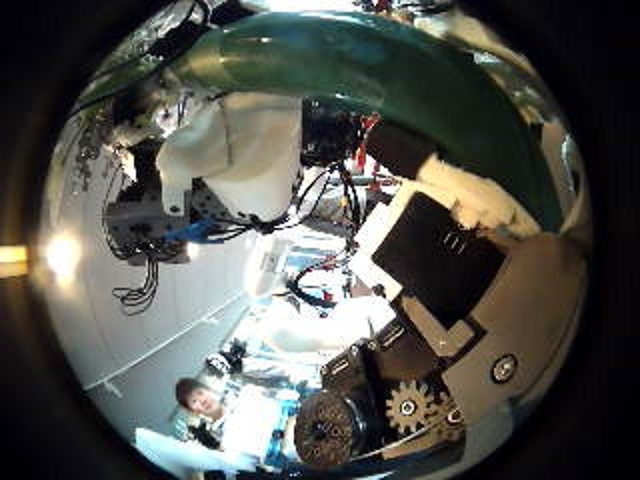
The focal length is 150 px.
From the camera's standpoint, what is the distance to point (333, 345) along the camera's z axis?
1.189ft

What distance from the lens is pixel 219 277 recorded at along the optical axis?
2122mm

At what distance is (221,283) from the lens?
2.169 metres

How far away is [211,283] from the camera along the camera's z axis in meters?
1.913
